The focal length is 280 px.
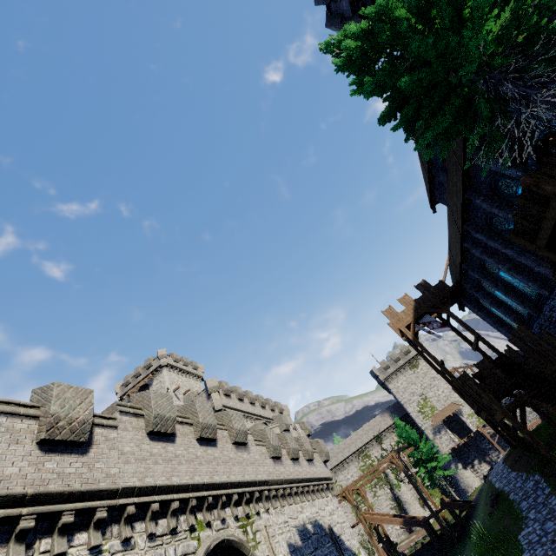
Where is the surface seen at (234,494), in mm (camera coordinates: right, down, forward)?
(-2097, 10568, 13555)

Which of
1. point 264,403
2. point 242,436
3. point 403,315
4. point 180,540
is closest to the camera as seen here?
point 180,540

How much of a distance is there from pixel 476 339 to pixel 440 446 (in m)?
34.5

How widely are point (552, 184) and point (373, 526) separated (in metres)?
33.2

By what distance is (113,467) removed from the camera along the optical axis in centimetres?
944

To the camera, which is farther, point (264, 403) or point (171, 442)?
point (264, 403)

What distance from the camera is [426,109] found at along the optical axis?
30.6ft

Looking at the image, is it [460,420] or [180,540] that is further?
[460,420]

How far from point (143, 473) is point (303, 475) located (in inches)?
573

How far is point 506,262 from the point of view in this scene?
60.7ft

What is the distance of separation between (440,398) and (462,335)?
31293mm

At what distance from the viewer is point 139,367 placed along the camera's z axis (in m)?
49.1

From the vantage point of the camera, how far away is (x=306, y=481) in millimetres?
20516

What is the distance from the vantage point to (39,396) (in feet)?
30.1

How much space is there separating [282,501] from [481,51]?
22.4 m

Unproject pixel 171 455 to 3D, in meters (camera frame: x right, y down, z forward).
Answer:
(-4.50, 7.51, 11.76)

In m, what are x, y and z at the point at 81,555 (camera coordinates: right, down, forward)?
(-5.42, 7.64, 7.65)

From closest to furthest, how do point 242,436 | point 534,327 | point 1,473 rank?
point 1,473
point 242,436
point 534,327

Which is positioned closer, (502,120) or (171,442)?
(502,120)

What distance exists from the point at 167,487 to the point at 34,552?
13.9ft

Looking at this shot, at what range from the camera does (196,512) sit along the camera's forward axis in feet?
37.8

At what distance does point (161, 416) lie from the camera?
1205 cm

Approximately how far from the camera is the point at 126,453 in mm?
10125
